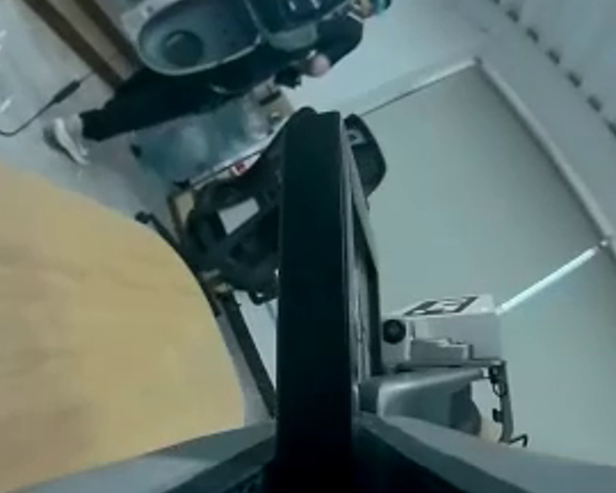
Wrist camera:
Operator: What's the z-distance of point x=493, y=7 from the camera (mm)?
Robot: 2245 millimeters
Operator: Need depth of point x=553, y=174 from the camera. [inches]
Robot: 85.4 inches
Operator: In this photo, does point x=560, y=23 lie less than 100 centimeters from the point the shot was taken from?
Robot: No
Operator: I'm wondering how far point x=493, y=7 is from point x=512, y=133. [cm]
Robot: 109.7 centimeters
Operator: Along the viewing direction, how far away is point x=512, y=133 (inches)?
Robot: 89.5 inches
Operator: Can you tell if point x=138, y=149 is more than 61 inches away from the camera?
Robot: Yes
